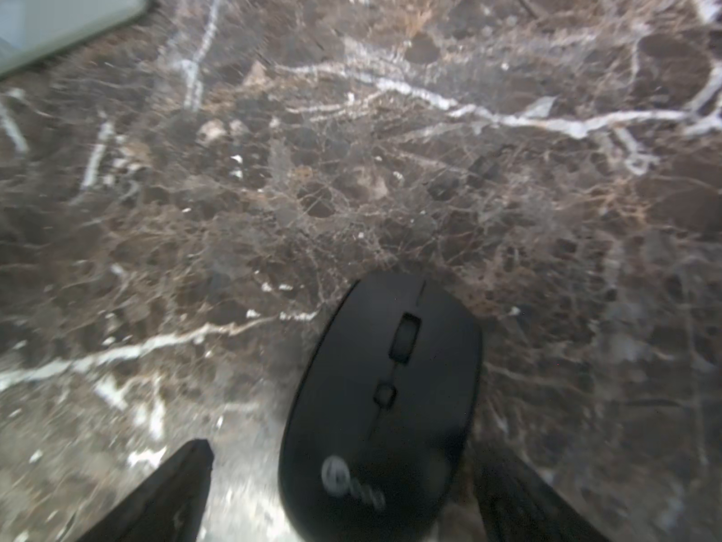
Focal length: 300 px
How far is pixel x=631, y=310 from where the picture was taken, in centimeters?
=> 12.1 centimeters.
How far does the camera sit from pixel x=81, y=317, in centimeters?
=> The camera is 14.5 centimeters from pixel x=81, y=317.
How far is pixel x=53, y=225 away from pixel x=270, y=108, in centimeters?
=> It comes to 13.7 centimeters.
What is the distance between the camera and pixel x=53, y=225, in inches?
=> About 6.2 inches from the camera.
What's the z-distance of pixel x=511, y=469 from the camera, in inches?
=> Its depth is about 3.1 inches.
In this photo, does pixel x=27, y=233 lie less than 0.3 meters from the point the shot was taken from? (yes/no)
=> yes
